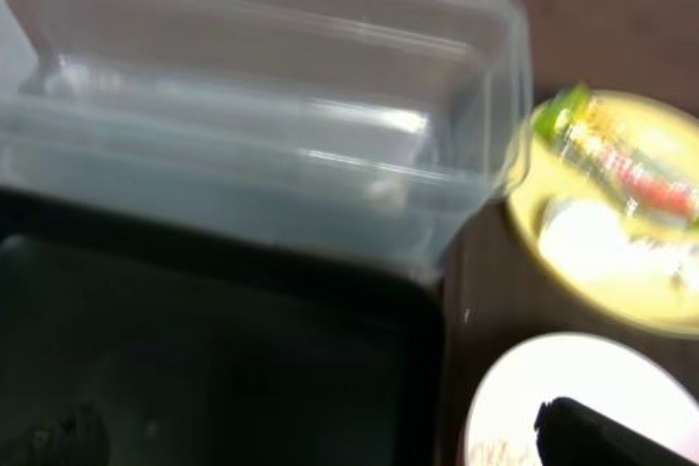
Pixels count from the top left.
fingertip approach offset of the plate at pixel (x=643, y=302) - 6.9 in
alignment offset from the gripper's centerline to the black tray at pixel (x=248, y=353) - Left 1.5 in and down 3.4 in
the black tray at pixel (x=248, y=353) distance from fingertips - 6.5 in
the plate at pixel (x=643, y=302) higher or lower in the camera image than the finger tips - Higher
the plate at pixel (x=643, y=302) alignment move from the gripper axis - Right 7.9 in and down 3.1 in
